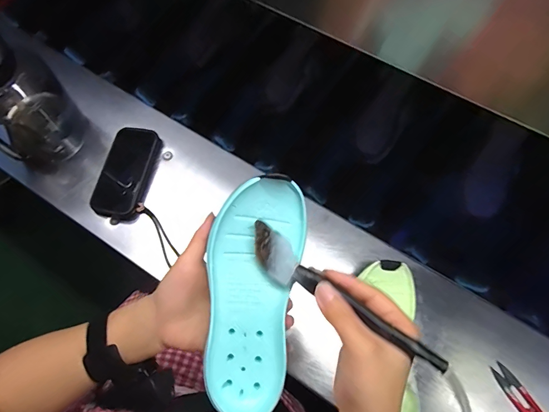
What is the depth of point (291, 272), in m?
0.277
